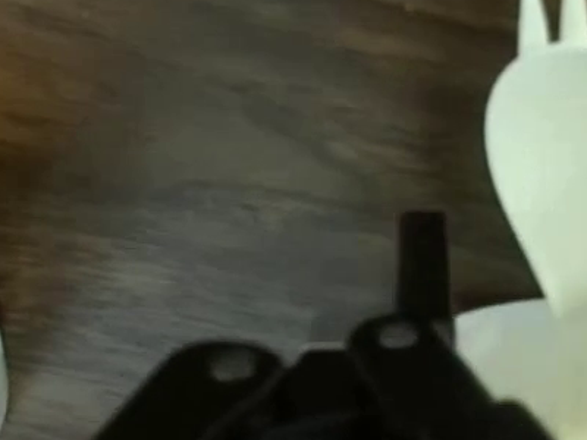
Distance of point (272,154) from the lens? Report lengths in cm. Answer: Roughly 17.9 cm.
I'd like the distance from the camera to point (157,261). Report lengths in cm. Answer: Around 19.9 cm.
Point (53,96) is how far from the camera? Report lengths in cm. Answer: 18.2 cm.
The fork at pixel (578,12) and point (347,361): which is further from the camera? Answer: That's the fork at pixel (578,12).
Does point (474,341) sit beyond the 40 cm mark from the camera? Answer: No
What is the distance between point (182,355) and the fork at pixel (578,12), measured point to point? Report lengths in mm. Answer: Roughly 73 mm in a straight line.
